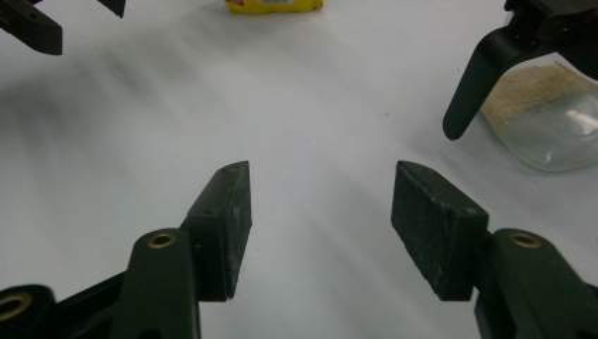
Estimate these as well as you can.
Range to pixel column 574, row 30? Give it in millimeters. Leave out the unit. 123
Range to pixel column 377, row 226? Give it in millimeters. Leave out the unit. 171
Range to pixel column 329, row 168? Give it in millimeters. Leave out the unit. 197
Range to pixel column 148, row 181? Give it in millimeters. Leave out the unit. 220
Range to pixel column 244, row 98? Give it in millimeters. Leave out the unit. 247
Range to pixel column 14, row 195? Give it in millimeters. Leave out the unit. 239
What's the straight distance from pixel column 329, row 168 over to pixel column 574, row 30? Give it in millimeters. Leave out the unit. 130
